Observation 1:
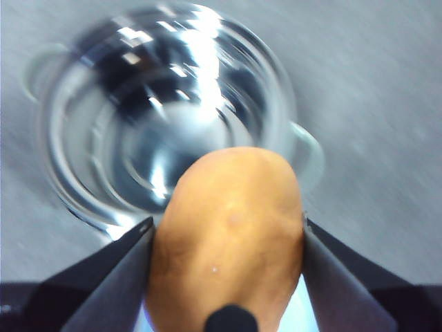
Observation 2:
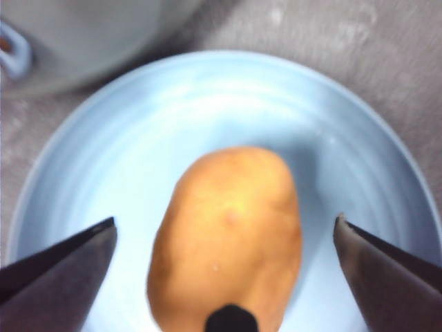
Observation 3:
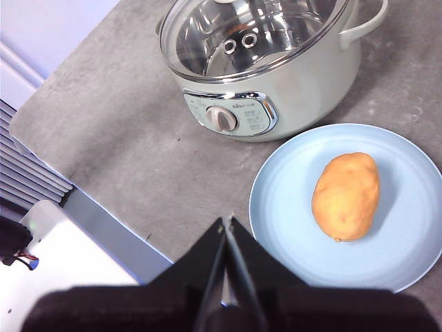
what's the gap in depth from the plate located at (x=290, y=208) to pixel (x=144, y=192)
0.100 meters
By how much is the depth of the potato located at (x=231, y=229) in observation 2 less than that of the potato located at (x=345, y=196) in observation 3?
0.187 meters
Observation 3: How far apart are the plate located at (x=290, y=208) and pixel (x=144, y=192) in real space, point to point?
0.224 meters
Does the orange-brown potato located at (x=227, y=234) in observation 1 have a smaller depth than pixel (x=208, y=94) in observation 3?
Yes
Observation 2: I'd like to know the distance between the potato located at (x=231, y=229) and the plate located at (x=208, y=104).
0.083 meters
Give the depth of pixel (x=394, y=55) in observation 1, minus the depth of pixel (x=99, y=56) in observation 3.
-0.261 meters
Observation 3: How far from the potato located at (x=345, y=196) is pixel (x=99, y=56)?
0.653 meters
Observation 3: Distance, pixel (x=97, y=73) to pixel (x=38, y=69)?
0.821 meters
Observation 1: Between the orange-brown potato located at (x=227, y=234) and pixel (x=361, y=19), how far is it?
0.498 meters
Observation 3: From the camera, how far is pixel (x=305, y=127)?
0.391 meters
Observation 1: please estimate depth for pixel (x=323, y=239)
0.109 meters
